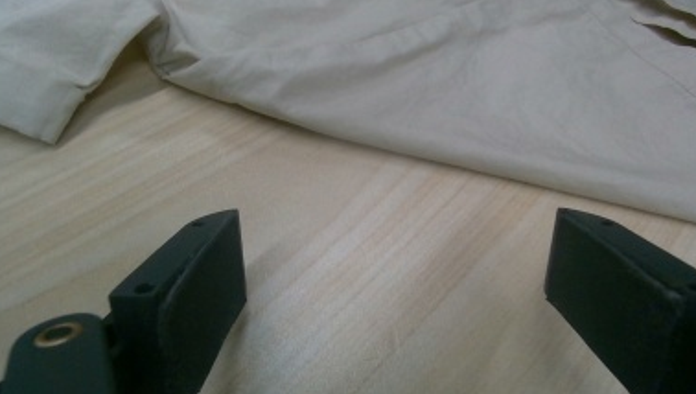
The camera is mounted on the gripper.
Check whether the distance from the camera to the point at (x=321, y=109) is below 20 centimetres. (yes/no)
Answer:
Yes
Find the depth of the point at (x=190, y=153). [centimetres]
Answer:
I'd estimate 13 centimetres.
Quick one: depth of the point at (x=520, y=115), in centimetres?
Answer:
About 15 centimetres from the camera.
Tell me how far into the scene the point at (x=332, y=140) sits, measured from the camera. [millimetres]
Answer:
139 millimetres, roughly.
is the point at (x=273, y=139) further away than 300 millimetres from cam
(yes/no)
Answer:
No
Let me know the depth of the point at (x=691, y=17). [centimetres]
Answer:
Maybe 20 centimetres.
